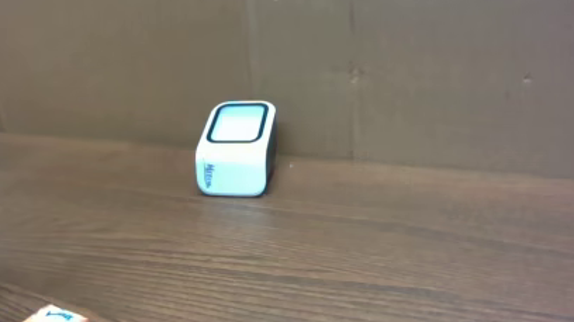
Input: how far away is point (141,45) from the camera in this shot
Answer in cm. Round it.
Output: 71 cm
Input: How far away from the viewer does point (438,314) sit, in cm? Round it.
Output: 37 cm
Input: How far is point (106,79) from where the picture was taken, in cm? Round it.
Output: 77 cm
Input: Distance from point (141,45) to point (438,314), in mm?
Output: 580 mm
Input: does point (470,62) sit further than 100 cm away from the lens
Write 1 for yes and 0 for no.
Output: 0
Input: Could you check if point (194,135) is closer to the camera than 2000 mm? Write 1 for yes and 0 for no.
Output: 1
